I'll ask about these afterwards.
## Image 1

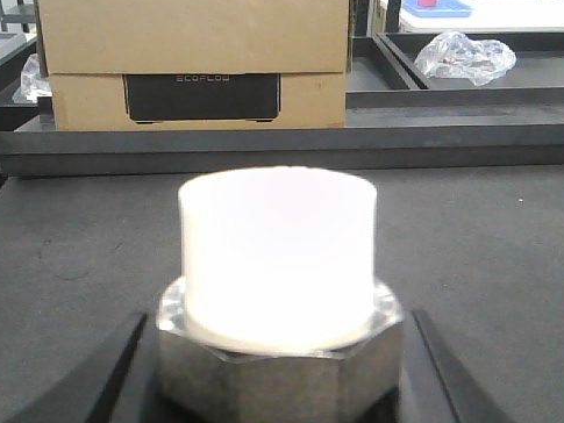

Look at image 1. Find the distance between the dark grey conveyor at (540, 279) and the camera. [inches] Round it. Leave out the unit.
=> 28
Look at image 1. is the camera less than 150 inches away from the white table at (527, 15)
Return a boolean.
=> True
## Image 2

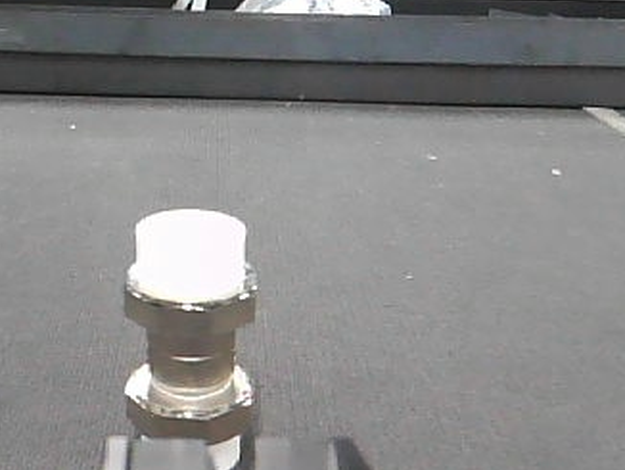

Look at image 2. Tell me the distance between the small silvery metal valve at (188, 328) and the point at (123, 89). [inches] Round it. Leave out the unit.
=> 26
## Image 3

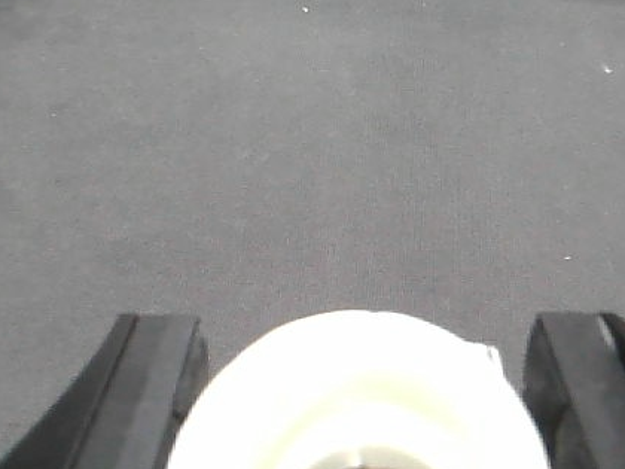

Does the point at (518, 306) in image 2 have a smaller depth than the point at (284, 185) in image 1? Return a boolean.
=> False
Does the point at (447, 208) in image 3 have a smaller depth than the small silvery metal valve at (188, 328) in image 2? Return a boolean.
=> False
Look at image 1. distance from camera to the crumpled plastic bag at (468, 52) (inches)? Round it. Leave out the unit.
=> 55
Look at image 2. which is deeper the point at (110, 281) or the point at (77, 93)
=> point at (77, 93)
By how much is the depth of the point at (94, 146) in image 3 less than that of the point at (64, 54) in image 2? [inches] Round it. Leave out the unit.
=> 11
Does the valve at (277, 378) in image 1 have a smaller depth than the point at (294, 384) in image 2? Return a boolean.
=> True
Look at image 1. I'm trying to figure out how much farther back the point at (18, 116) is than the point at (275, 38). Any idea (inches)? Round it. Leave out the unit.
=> 10
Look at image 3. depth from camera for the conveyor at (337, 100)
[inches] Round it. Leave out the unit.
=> 26
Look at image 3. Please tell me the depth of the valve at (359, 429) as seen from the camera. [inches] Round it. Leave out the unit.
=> 4
